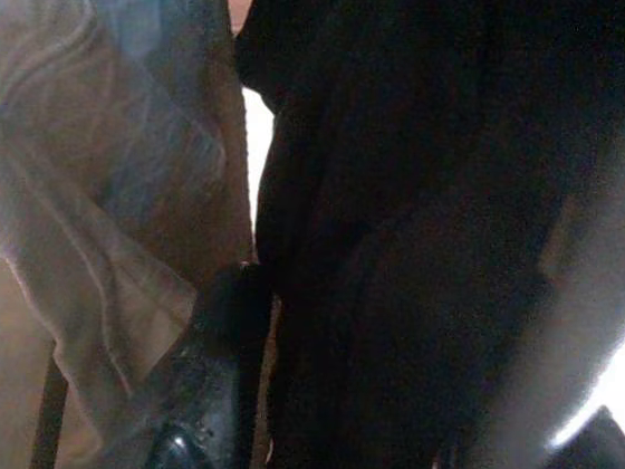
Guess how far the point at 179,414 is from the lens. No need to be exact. 2 in
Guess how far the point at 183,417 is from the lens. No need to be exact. 2 in
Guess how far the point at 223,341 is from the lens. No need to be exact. 3 in
